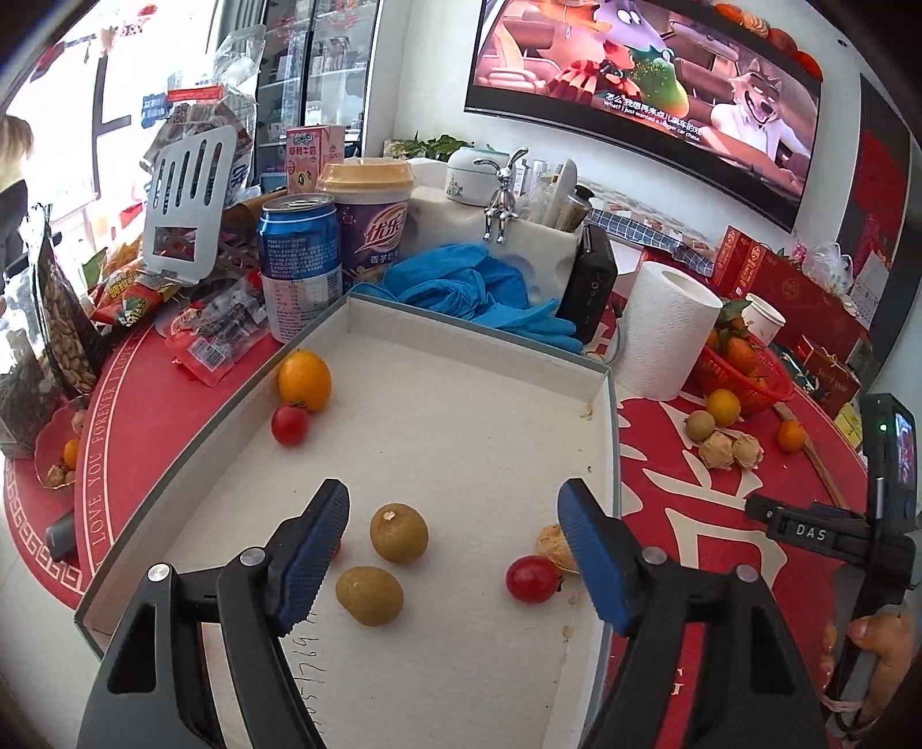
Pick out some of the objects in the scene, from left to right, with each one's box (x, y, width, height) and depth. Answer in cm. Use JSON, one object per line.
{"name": "white shallow box", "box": [76, 296, 544, 453], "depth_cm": 22.3}
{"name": "metal slotted spatula", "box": [142, 125, 95, 160], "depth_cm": 19.8}
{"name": "blue aluminum can", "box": [257, 194, 86, 149], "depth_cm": 20.6}
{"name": "red cherry tomato", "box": [271, 404, 38, 44], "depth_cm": 18.4}
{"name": "orange fruit", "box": [277, 350, 55, 63], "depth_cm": 19.6}
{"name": "brown kiwi fruit", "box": [336, 566, 67, 61], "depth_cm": 11.9}
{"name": "brown kiwi fruit", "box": [369, 503, 60, 61], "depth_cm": 14.0}
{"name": "blue rubber glove", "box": [380, 244, 108, 54], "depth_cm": 27.9}
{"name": "blue rubber glove", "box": [473, 300, 110, 54], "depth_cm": 27.7}
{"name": "red cherry tomato", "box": [505, 555, 57, 49], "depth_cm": 13.6}
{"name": "white paper towel roll", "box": [613, 262, 109, 138], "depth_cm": 22.9}
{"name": "orange fruit", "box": [705, 389, 36, 39], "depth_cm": 24.7}
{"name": "orange fruit", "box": [724, 336, 35, 39], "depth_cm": 25.6}

